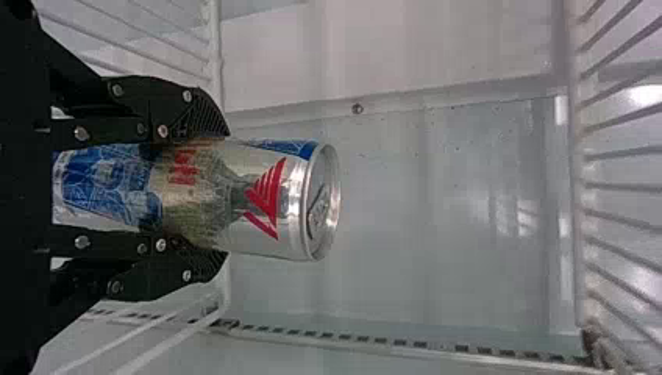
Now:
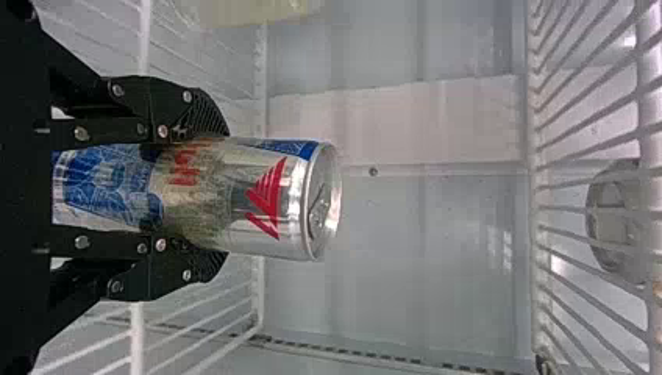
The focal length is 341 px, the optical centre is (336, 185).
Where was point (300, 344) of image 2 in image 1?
[274, 329]
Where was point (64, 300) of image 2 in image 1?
on the gripper
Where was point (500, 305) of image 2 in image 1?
[527, 269]
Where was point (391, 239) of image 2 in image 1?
[383, 194]
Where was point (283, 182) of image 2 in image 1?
moved
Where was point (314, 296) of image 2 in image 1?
[292, 269]
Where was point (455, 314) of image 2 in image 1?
[468, 284]
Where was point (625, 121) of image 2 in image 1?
out of view
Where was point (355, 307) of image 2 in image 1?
[342, 280]
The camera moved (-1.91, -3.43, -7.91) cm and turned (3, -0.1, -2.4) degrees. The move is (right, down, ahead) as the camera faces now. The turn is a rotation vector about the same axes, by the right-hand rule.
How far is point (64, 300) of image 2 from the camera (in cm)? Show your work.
Match in image 1: it moves with the camera, so can't triangulate
Depth by eye ≈ 9.7 cm
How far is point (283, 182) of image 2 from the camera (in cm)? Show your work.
Match in image 1: it moved, so can't triangulate
Depth by eye ≈ 12.8 cm
